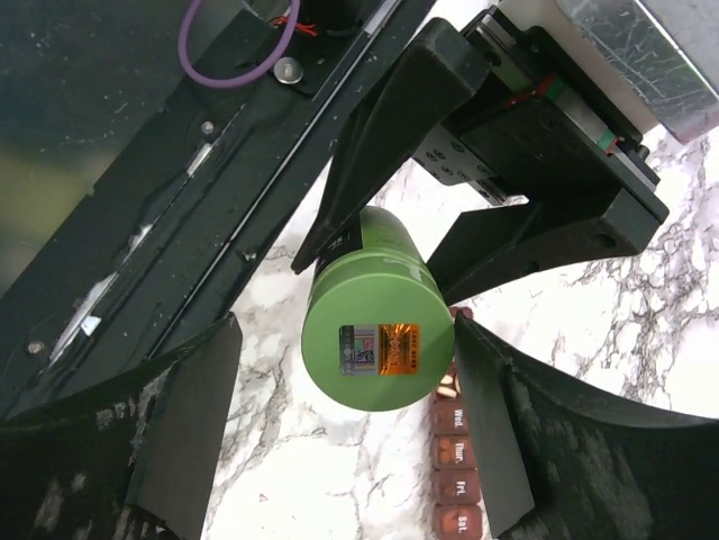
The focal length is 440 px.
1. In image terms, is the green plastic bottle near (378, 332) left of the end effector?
No.
